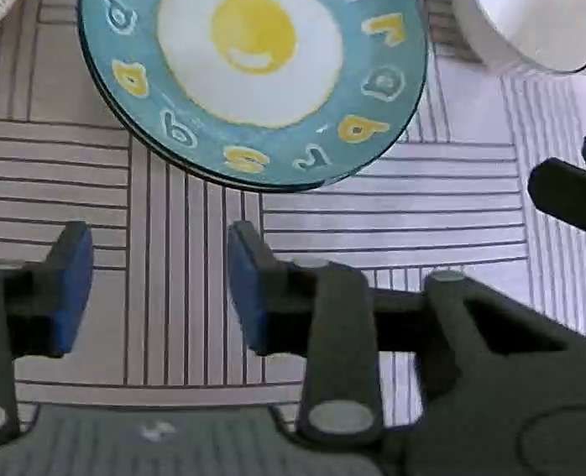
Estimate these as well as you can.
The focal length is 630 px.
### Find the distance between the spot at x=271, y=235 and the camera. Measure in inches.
13.6 inches

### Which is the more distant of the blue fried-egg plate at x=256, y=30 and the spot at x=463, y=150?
the spot at x=463, y=150

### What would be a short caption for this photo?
Gripper near a decorated plate

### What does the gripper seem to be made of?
Dark plastic, perhaps with some metal

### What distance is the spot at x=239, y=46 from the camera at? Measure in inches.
13.3 inches

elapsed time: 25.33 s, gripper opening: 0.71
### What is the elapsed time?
25.33 s

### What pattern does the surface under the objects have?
Dark lines on a pale background

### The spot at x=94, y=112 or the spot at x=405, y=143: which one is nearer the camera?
the spot at x=94, y=112

